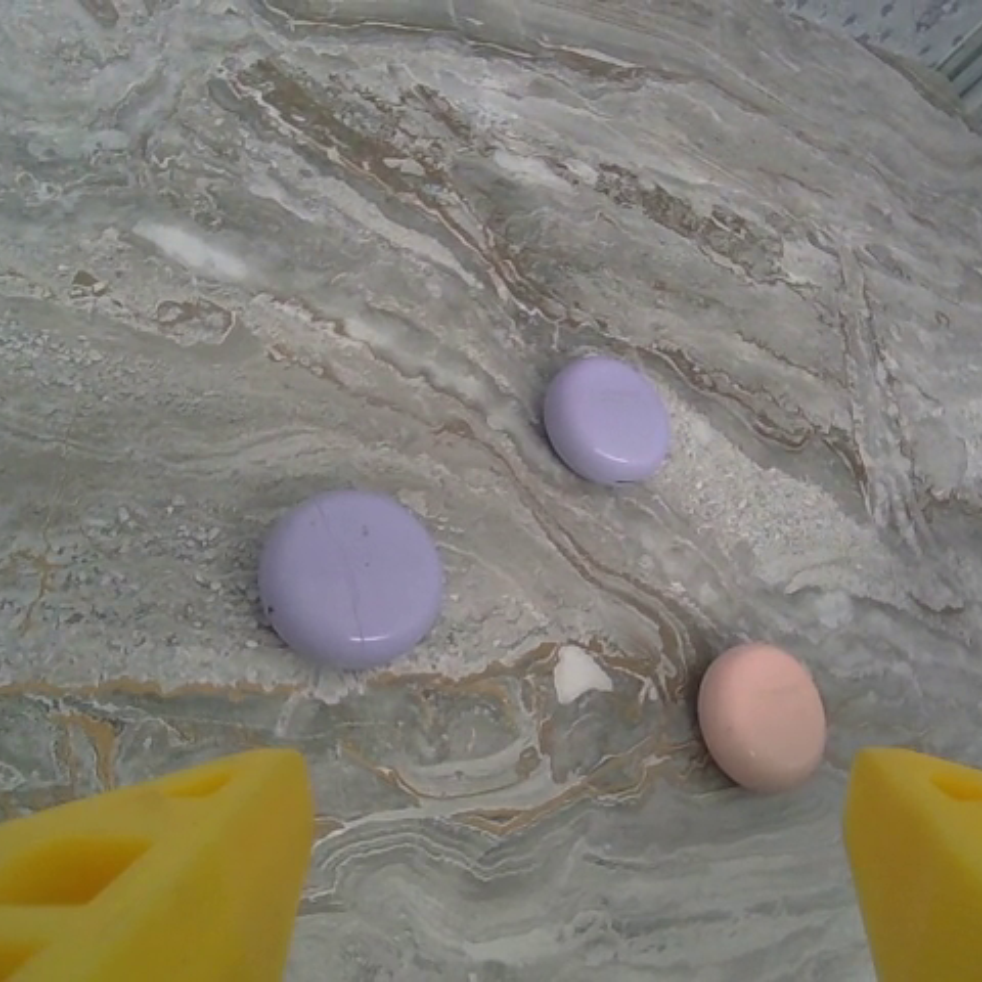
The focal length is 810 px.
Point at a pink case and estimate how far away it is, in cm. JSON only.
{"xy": [762, 715], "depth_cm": 26.6}
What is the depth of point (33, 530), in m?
0.19
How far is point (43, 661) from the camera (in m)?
0.18
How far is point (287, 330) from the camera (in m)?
0.25
